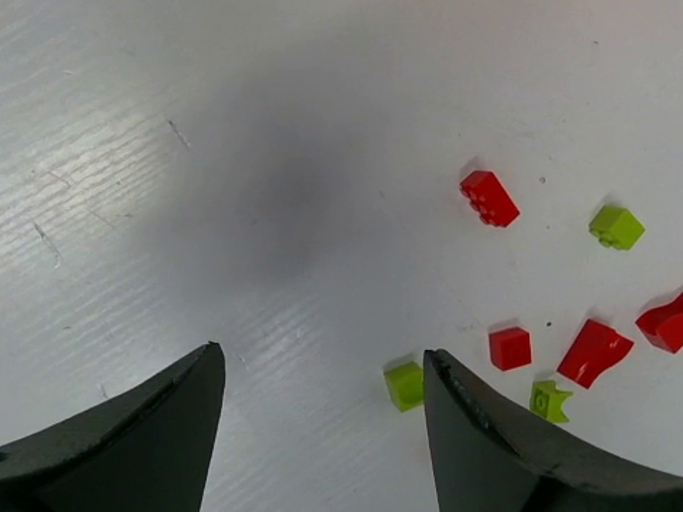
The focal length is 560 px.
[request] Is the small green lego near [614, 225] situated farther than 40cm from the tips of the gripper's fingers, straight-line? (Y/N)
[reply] N
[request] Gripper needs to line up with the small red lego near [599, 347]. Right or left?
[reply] Right
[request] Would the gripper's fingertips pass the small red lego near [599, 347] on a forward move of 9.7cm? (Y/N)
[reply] Y
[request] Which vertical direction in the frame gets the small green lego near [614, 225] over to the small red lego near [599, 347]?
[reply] Down
